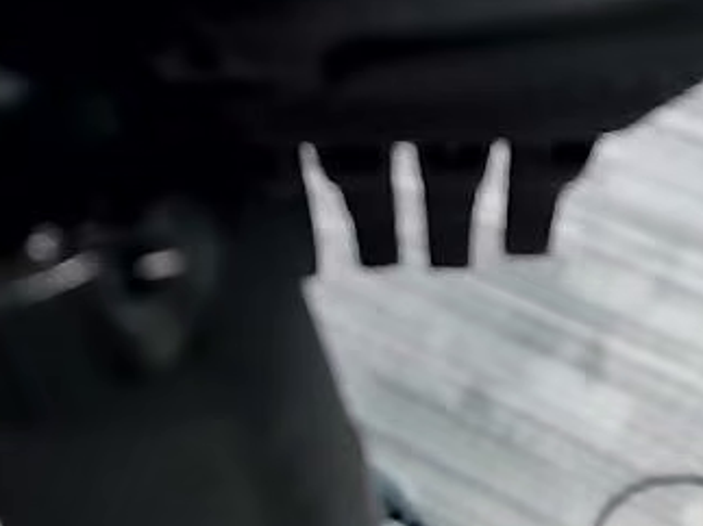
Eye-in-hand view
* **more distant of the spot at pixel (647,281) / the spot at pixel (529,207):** spot at pixel (647,281)
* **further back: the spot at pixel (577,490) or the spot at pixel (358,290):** spot at pixel (358,290)
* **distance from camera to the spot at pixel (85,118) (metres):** 0.064
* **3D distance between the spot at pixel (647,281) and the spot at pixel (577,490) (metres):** 0.191
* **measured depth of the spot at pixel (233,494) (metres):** 0.078
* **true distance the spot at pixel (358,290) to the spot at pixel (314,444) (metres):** 0.523
